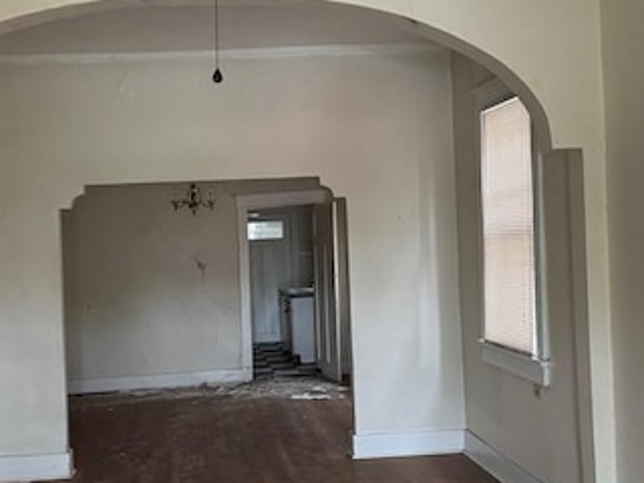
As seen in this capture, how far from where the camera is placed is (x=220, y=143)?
16.8ft

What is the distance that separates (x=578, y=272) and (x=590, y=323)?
0.22 meters

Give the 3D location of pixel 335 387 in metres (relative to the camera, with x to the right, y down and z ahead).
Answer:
(0.12, 1.47, 8.14)

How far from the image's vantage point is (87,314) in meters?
8.59

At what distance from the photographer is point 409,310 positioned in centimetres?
539

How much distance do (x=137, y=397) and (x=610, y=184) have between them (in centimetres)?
576

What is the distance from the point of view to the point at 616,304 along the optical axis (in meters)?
3.45

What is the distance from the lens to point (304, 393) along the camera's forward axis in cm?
784

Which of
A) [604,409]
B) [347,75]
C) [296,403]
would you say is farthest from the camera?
[296,403]

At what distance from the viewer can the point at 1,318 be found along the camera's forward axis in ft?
16.3

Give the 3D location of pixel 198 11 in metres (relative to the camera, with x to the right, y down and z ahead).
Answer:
(-0.66, -1.22, 4.24)

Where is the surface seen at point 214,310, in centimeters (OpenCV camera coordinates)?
(-120, 77, 888)

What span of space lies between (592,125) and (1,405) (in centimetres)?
381

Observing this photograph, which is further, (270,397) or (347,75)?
(270,397)

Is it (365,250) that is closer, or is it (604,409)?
(604,409)

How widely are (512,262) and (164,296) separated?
5056mm

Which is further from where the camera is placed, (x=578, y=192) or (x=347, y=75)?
(x=347, y=75)

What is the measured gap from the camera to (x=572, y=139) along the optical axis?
11.5ft

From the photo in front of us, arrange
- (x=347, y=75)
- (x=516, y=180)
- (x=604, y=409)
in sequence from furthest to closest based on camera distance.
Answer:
(x=347, y=75), (x=516, y=180), (x=604, y=409)

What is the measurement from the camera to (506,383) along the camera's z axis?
185 inches

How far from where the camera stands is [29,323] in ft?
16.4

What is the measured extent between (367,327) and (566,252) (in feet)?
5.64

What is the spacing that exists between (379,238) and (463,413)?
1.29 m
